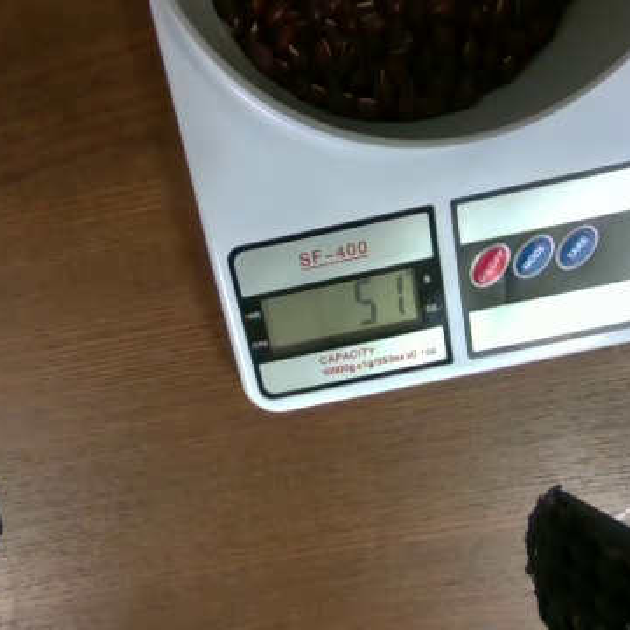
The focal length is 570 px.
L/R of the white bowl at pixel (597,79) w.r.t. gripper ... Right
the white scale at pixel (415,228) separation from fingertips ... 119mm
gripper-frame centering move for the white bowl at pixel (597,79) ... Right: 68mm / up: 65mm
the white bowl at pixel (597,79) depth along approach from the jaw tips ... 57mm
